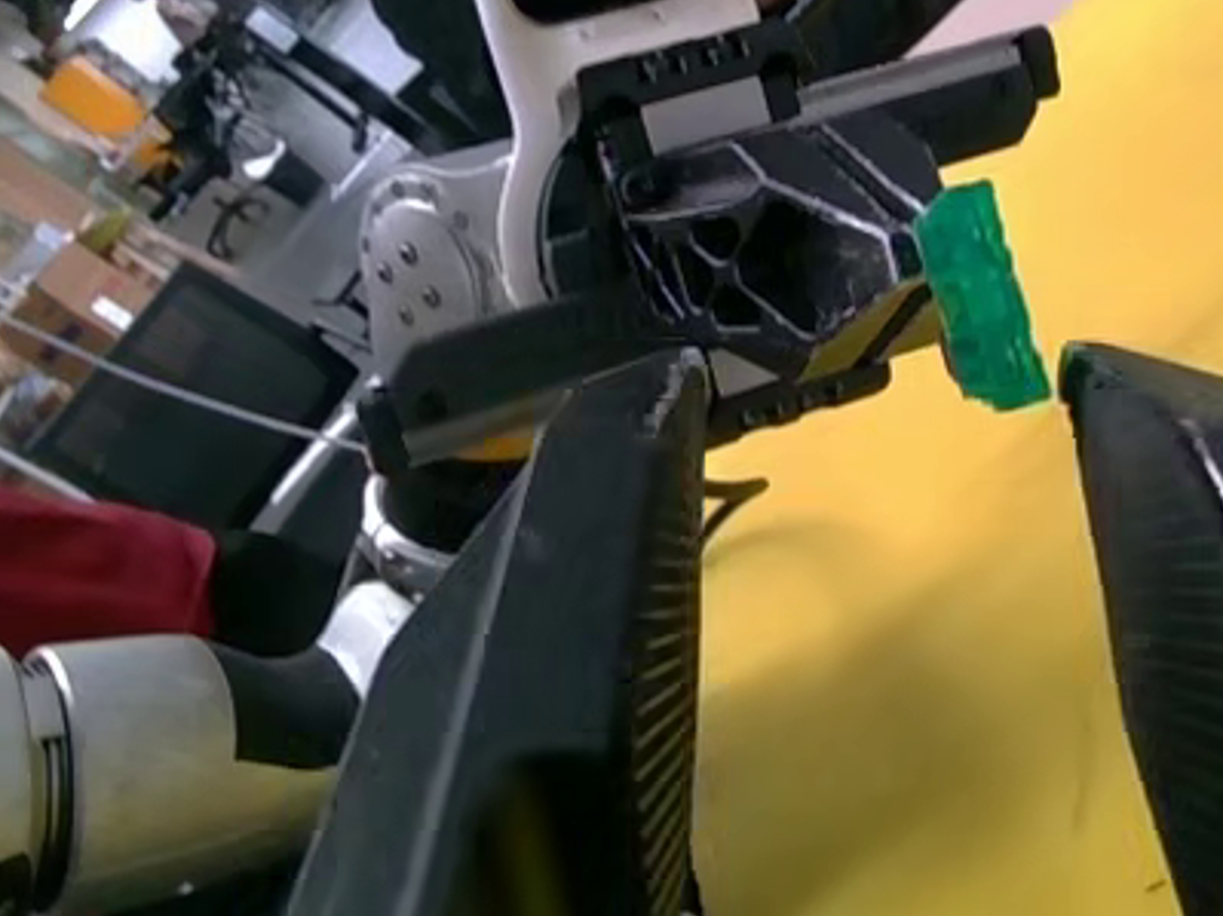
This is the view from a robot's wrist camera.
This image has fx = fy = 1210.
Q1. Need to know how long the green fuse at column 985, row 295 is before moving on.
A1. 2.1 cm.

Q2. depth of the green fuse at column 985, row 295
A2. 10.8 cm.

